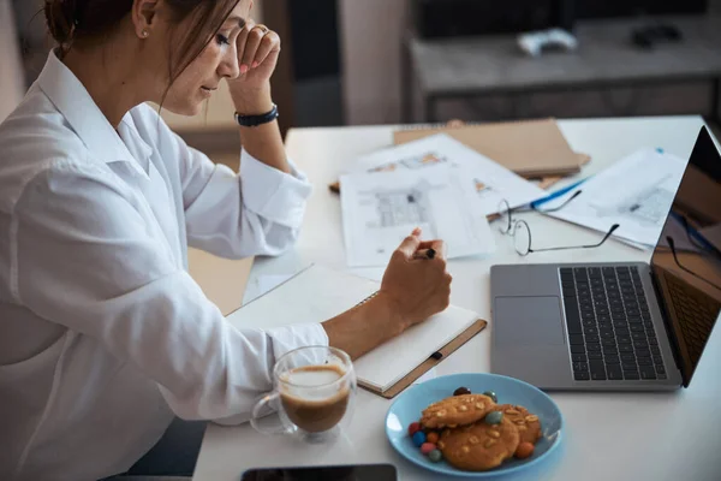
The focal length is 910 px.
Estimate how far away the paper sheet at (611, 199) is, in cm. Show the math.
Edge pixels: (537, 206), (653, 247)
Real span across the view ~ 21.7 cm
Span in pixels = sqrt((653 - 537)**2 + (247 - 206)**2) = 123 px
Depth = focal length * real span / span in pixels = 910 * 21.7 / 123 = 160.5 cm
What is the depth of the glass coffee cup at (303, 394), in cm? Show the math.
Edge pixels: (251, 410), (350, 410)
Real span across the view ~ 10.8 cm
Span in pixels = 350 - 251 = 99 px
Depth = focal length * real span / span in pixels = 910 * 10.8 / 99 = 99.3 cm
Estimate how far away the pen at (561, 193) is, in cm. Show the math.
Edge pixels: (530, 207), (587, 178)
Real span across the view ~ 11.6 cm
Span in pixels = sqrt((587 - 530)**2 + (207 - 178)**2) = 64 px
Depth = focal length * real span / span in pixels = 910 * 11.6 / 64 = 164.9 cm
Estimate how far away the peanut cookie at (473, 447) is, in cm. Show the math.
Edge pixels: (442, 455), (520, 436)
Real span across the view ~ 8.3 cm
Span in pixels = sqrt((520 - 442)**2 + (455 - 436)**2) = 80 px
Depth = focal length * real span / span in pixels = 910 * 8.3 / 80 = 94.4 cm
